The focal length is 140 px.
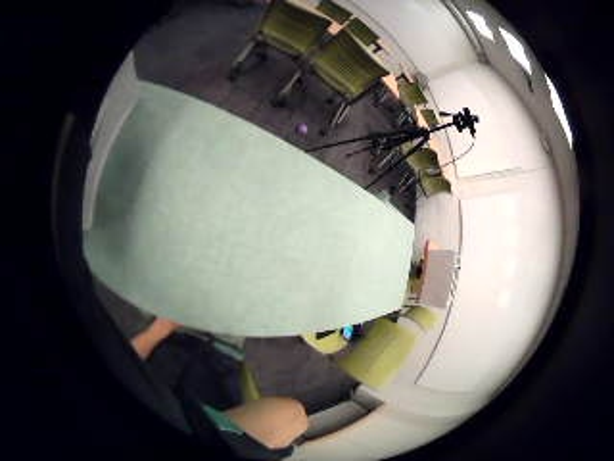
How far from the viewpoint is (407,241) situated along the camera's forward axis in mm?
628

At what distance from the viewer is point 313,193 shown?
348 millimetres

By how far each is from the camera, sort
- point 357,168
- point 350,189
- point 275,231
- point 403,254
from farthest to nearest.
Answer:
1. point 357,168
2. point 403,254
3. point 350,189
4. point 275,231

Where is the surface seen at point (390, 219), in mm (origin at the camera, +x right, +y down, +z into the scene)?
(312, -8, 531)

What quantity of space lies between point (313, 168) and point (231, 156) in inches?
7.59

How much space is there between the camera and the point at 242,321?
250 mm

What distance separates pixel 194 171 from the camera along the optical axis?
0.683 ft

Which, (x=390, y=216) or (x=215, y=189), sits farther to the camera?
(x=390, y=216)

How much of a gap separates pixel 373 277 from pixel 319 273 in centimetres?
24.2

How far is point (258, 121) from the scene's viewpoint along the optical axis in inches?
39.74

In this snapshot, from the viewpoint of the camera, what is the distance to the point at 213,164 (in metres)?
0.228

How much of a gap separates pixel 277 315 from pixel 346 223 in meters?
0.298

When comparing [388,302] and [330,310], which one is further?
[388,302]

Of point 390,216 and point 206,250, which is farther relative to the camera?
point 390,216

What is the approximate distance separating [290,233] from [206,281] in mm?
199

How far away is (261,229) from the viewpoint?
28.2 cm

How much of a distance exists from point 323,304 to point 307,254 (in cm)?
15.4

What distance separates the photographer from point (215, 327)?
22.0 cm

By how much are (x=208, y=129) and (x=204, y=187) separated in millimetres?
122

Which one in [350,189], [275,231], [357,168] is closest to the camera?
[275,231]

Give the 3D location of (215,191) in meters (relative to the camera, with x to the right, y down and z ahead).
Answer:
(-0.176, -0.057, 0.232)

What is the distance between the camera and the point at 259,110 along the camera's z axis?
101.3cm

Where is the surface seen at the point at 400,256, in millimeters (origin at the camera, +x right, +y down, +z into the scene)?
(401, 157, 585)
